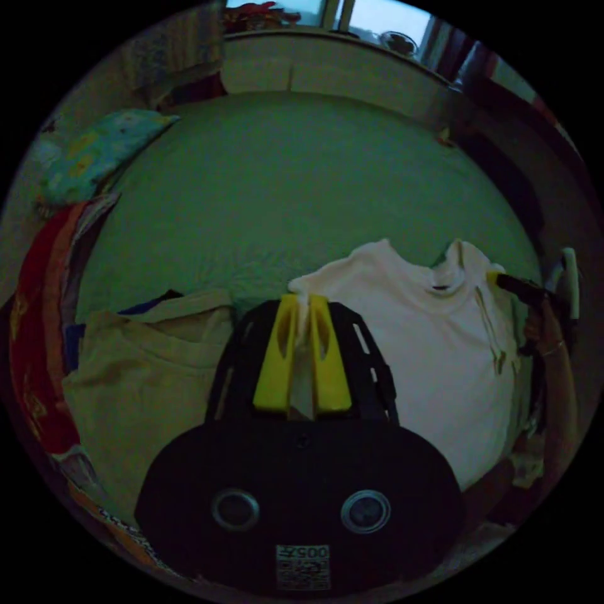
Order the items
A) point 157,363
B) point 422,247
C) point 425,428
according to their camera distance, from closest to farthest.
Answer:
point 157,363
point 425,428
point 422,247

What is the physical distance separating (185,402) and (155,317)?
0.097m

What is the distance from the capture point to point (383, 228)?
0.955 ft

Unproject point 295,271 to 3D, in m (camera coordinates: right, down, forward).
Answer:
(-0.014, -0.052, 0.247)

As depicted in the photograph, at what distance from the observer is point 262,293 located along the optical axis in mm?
233

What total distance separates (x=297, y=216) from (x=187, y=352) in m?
0.256

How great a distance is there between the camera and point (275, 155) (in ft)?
1.072

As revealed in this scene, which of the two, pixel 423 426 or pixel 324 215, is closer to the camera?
pixel 423 426

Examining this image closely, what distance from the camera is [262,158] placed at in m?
0.319

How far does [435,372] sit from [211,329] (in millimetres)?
322

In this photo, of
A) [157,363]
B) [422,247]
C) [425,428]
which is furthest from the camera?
[422,247]

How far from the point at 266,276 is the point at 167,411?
8.31 inches

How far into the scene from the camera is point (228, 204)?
27.0cm

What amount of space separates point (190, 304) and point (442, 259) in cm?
44.0

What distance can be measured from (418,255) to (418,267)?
0.034m

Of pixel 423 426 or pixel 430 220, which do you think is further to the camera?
pixel 430 220

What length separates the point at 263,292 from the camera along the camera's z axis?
0.764ft

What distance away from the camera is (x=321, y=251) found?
0.260 metres

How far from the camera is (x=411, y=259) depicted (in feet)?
0.914

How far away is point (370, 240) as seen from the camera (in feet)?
0.915

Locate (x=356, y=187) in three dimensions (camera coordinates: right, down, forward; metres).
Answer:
(0.109, -0.255, 0.316)

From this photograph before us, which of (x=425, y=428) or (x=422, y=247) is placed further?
(x=422, y=247)

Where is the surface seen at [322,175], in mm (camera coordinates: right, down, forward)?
(37, -285, 317)
